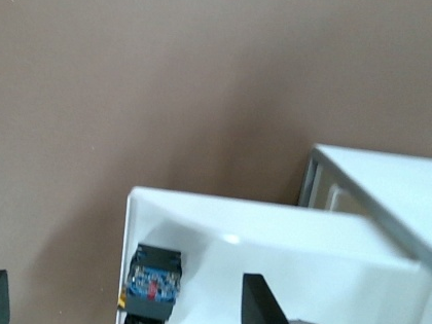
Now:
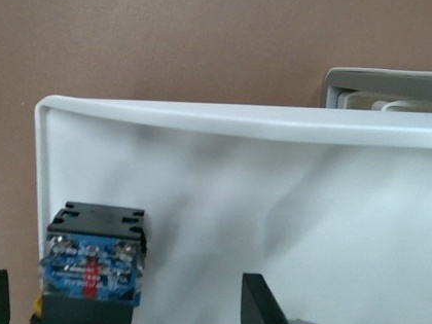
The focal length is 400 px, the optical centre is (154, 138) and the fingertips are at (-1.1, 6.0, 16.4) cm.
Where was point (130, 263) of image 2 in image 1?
[173, 285]
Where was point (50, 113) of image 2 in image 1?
[135, 201]
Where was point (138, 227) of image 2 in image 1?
[178, 264]
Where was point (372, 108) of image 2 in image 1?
[327, 199]
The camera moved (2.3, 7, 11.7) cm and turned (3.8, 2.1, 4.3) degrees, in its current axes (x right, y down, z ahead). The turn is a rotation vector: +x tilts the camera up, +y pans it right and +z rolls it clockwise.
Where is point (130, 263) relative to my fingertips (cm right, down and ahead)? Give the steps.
Same point in image 1: (173, 285)
Lens distortion: small
Without the rotation = (173, 285) rotated by (-3.8, -2.1, -4.3) degrees = (171, 314)
Parallax in y = 314 - 263 = 51 px
Pixels from centre = 314 - 138 = 176 px
Depth = (focal length × move down - pixels from centre × move ahead) / parallax = (400 × 7 - 176 × 11.7) / 51 = (2800 - 2059.2) / 51 = 740.8 / 51 = 14.5 cm
Right of the camera = (x - centre x) × depth / focal length = (130 - 154) × 14.5 / 400 = -0.9 cm
Down from the camera = (y - centre y) × depth / focal length = (263 - 138) × 14.5 / 400 = 4.5 cm
From the fingertips = (right, down, depth) - fingertips = (-0.9, 4.5, 14.5) - (-1.1, 6.0, 16.4) = (0.2, -1.5, -1.9) cm
Between the fingers? maybe
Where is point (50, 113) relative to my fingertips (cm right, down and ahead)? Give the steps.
Same point in image 1: (135, 201)
Lens distortion: small
Without the rotation = (135, 201) rotated by (-3.8, -2.1, -4.3) degrees = (126, 230)
Parallax in y = 230 - 113 = 117 px
Pixels from centre = 230 - 138 = 92 px
Depth = (focal length × move down - pixels from centre × move ahead) / parallax = (400 × 7 - 92 × 11.7) / 117 = (2800 - 1076.4) / 117 = 1723.6 / 117 = 14.7 cm
Right of the camera = (x - centre x) × depth / focal length = (50 - 154) × 14.7 / 400 = -3.8 cm
Down from the camera = (y - centre y) × depth / focal length = (113 - 138) × 14.7 / 400 = -0.9 cm
From the fingertips = (right, down, depth) - fingertips = (-3.8, -0.9, 14.7) - (-1.1, 6.0, 16.4) = (-2.7, -6.9, -1.7) cm
Between the fingers? no
